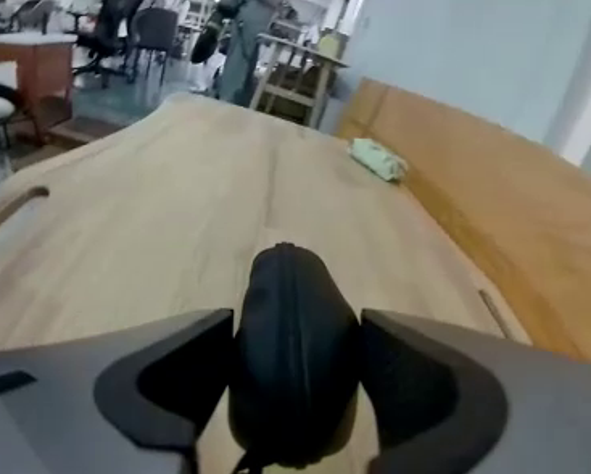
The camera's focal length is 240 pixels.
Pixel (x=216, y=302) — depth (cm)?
The distance from the camera to pixel (x=216, y=302) is 21.8 centimeters.
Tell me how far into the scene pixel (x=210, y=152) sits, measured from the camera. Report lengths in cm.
Pixel (x=210, y=152) lies at roughly 41.1 centimeters from the camera.
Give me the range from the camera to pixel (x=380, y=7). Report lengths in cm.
Along the camera's viewing axis, pixel (x=380, y=7) is 125.7 centimeters out.
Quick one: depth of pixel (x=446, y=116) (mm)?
From the viewpoint of this photo, pixel (x=446, y=116) is 575 millimeters away.
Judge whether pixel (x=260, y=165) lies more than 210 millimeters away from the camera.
yep
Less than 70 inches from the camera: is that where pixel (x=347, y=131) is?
yep
